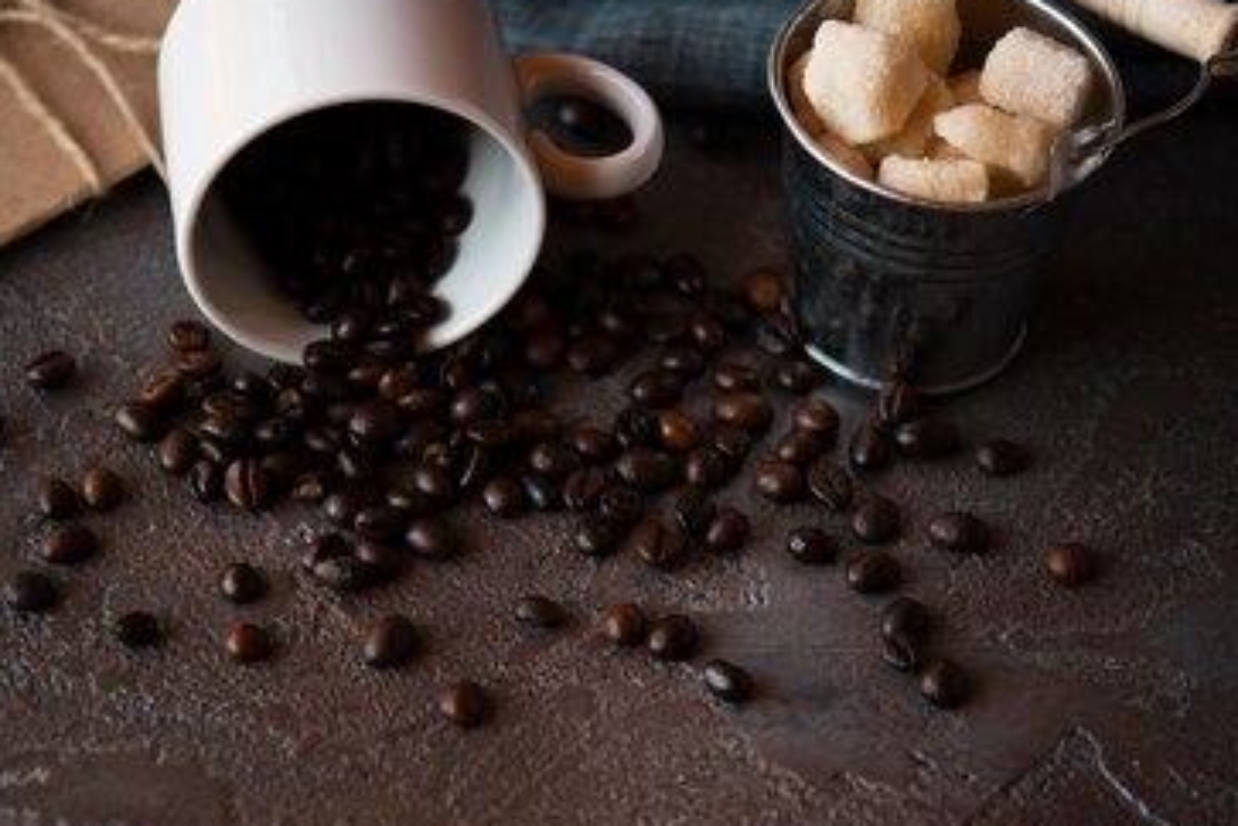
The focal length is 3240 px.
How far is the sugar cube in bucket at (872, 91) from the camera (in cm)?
59.2
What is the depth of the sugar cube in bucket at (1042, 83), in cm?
59.6
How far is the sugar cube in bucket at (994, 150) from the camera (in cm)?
59.3
